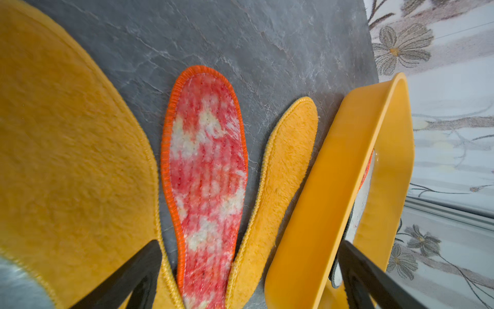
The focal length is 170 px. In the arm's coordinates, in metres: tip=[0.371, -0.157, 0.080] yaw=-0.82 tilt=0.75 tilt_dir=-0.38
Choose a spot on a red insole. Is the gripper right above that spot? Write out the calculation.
Red insole: at (203, 145)
Spot straight below the gripper: (203, 208)
Gap right in the image ~ 0.003 m
Gap up in the image ~ 0.049 m
Image right, in the arm's axes = (cos(yaw), sin(yaw)) = (cos(-0.82), sin(-0.82)) = (0.682, -0.731)
Image up, in the arm's axes = (-sin(yaw), cos(yaw)) = (0.731, 0.682)
Move = gap right * image right + gap up * image up = 0.003 * (0.682, -0.731) + 0.049 * (0.731, 0.682) = (0.038, 0.031) m
New position = tip + move = (0.371, -0.157) + (0.038, 0.031) = (0.409, -0.126) m
Length of the move = sqrt(0.038**2 + 0.031**2) = 0.049 m
Lined up (within 0.02 m)? 0.049 >= 0.02, so no
